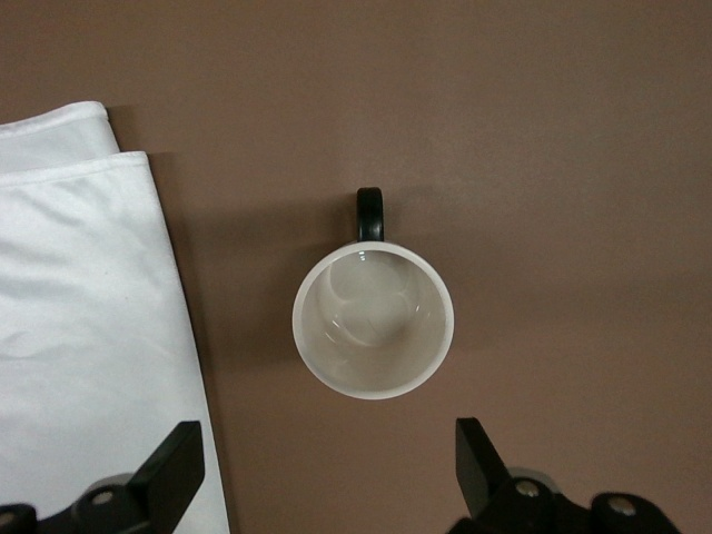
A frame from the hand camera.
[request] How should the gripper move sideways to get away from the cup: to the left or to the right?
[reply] left
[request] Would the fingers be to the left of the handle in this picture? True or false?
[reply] true
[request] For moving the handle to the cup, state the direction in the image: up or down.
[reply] down
